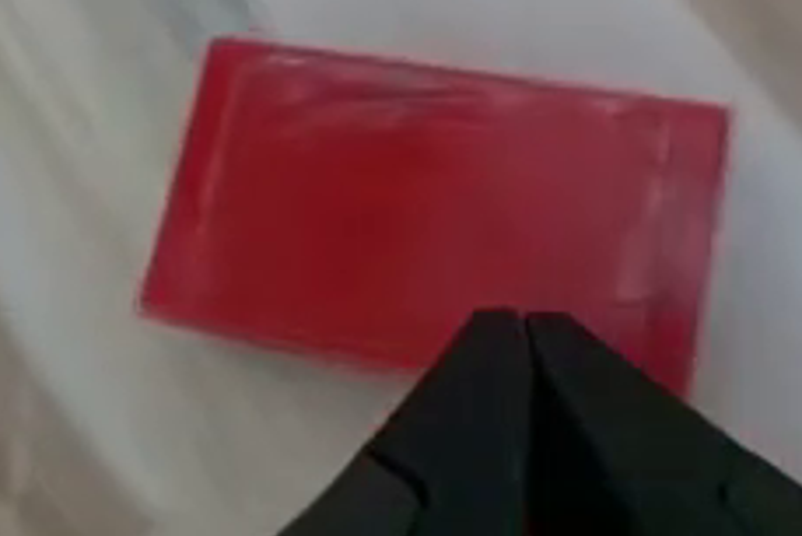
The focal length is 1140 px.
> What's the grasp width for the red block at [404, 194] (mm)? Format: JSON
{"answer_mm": 33}
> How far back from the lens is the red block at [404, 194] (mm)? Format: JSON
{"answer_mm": 127}
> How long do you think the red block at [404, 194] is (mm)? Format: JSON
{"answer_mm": 62}
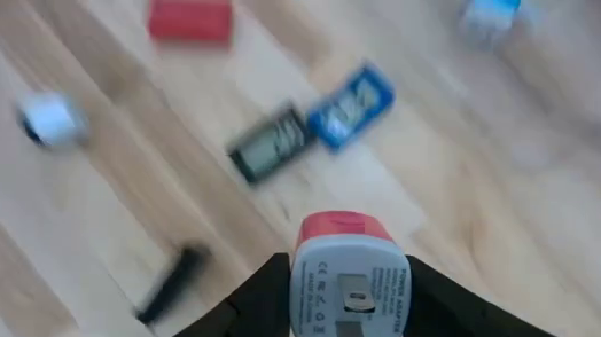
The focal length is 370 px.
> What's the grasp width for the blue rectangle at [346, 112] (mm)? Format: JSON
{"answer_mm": 36}
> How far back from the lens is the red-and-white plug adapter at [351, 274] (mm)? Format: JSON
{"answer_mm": 88}
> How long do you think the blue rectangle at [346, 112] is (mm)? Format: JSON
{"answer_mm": 71}
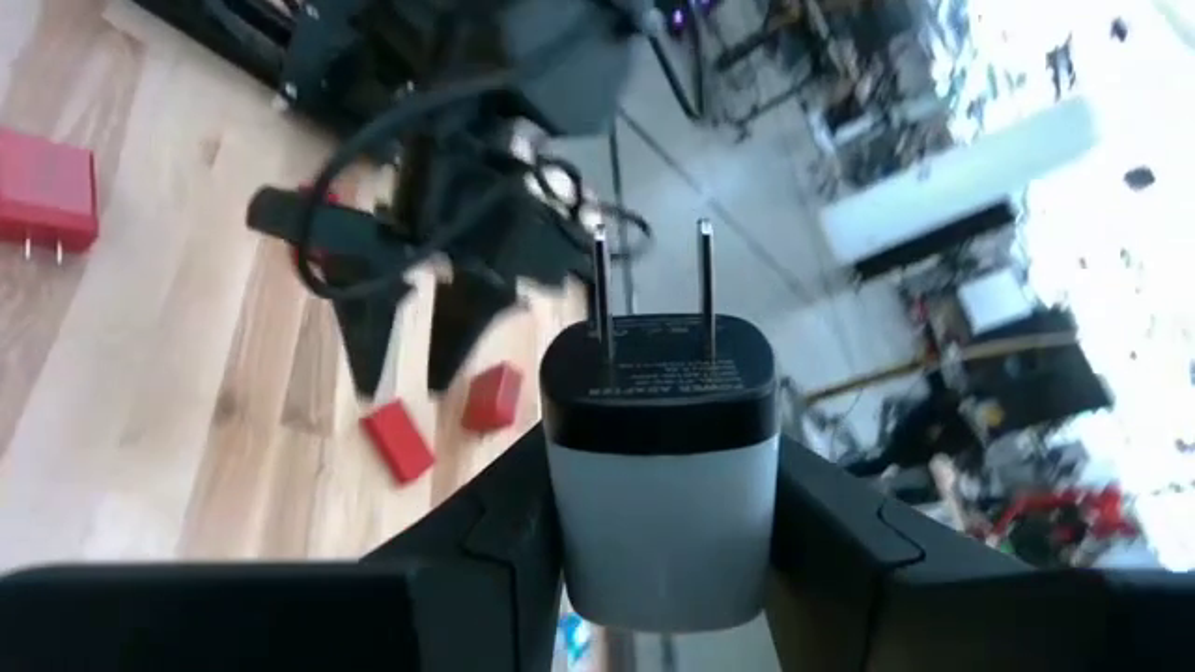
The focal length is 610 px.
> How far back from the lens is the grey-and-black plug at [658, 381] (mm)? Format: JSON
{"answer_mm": 75}
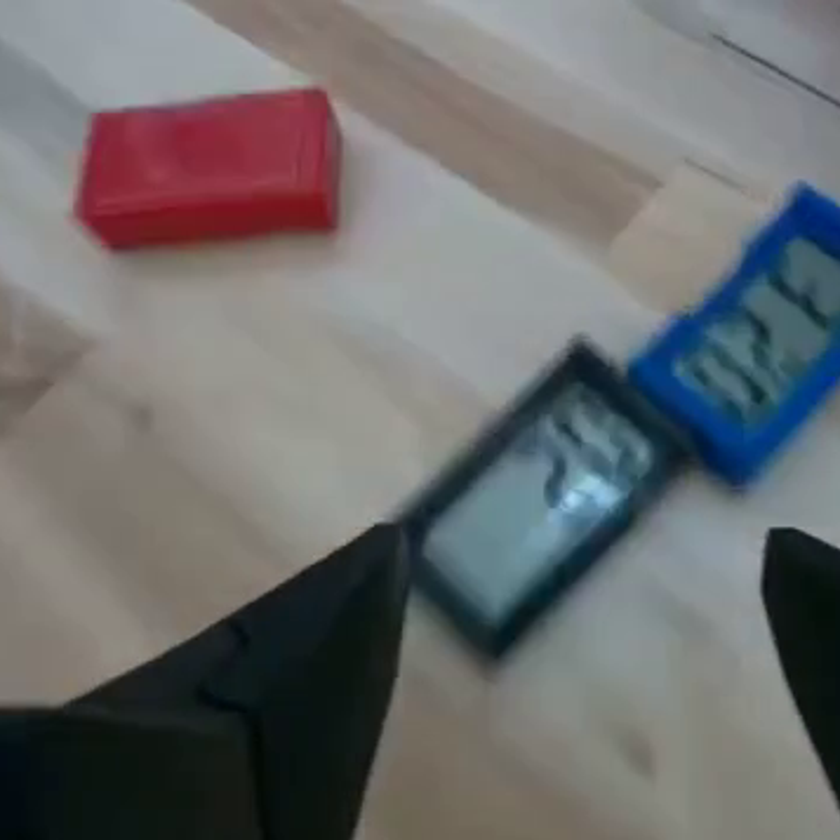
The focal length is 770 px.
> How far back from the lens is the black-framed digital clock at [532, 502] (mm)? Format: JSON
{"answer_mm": 158}
